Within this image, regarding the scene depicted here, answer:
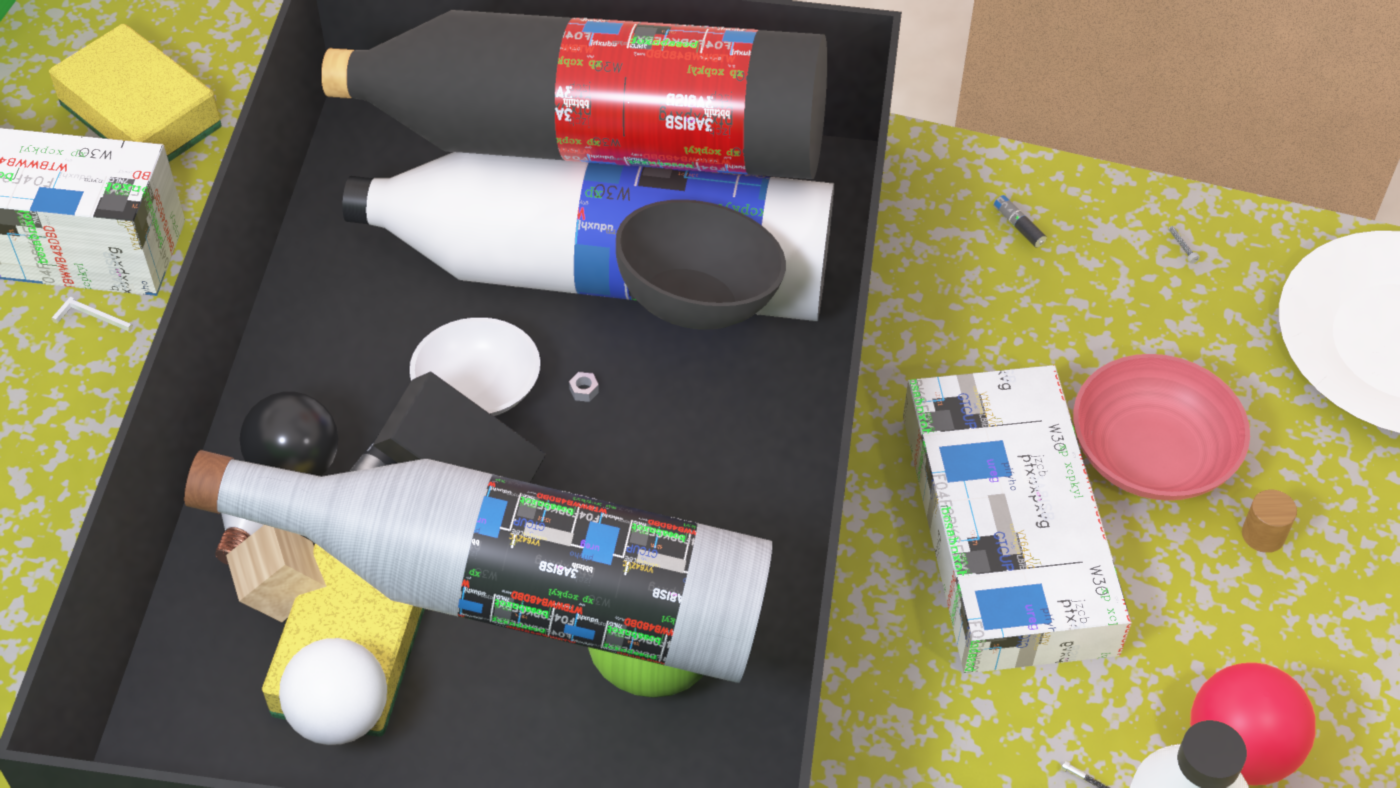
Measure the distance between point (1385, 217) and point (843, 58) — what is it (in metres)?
1.263

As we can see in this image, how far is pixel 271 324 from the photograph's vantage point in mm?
1330

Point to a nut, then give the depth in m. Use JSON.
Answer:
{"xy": [584, 380], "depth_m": 1.300}

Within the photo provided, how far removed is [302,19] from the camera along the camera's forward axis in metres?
1.373

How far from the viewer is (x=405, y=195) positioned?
1.309 m

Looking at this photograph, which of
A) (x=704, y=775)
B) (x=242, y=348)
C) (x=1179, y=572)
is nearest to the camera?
(x=704, y=775)

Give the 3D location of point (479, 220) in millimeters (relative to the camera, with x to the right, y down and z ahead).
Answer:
(-138, -108, 1286)

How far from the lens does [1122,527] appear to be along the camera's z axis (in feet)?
4.088

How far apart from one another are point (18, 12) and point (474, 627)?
635mm

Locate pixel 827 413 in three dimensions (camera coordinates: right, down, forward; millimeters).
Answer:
(80, 12, 1292)

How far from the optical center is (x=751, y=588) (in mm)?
1044

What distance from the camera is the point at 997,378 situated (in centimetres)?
126.4

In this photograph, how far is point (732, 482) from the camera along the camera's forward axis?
1260 mm

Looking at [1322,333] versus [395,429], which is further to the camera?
[1322,333]

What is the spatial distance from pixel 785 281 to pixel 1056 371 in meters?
0.176

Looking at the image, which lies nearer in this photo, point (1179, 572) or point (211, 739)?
point (211, 739)

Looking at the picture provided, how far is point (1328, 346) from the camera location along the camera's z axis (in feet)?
4.338

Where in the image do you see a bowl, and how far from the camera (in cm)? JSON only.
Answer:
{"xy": [1161, 426], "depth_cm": 128.7}

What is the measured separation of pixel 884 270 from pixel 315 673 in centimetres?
48.8
